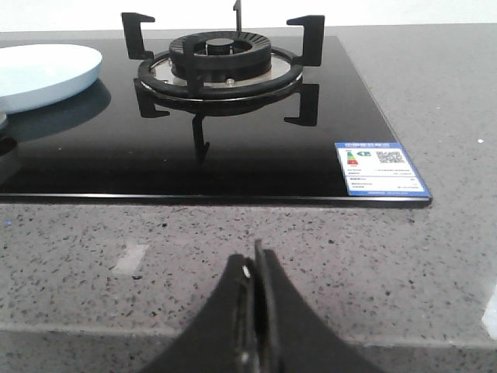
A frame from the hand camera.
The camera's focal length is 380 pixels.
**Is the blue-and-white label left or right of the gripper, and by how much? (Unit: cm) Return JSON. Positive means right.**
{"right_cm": 8.1}

